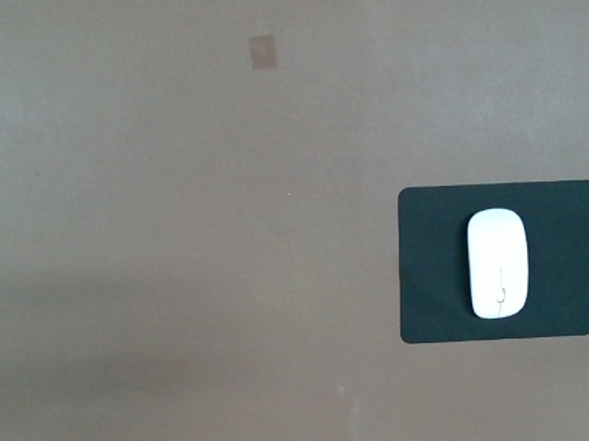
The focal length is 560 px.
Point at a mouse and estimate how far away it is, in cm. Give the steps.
Position in the image: (496, 237)
Opposite edges: (494, 208), (501, 317)
Span in pixels = √((501 − 494)² + (317 − 208)²) = 109 px
Real span ≈ 11.1 cm
Distance = focal length × real span / span in pixels = 560 × 11.1 / 109 = 57.0 cm
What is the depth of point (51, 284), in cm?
56.9
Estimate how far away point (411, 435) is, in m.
0.605
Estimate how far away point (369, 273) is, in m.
0.572
